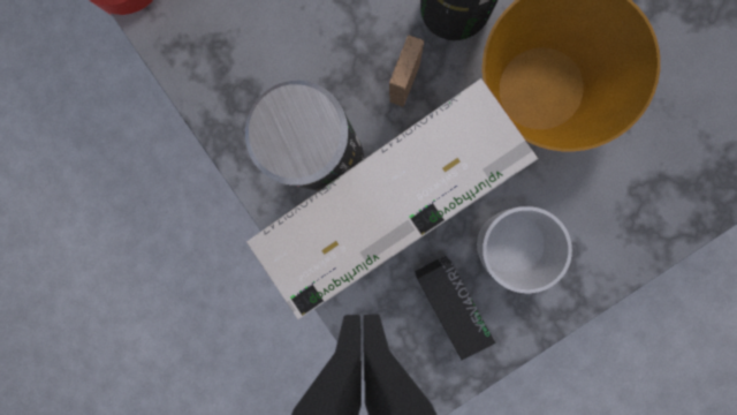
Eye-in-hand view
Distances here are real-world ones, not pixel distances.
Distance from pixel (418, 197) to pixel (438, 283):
0.11 m
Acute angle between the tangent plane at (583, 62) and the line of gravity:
31 deg
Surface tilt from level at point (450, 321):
0 deg
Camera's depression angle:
86 deg
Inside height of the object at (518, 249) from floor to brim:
0.04 m
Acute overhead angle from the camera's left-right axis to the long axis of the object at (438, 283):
61 deg
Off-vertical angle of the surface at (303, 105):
90 deg
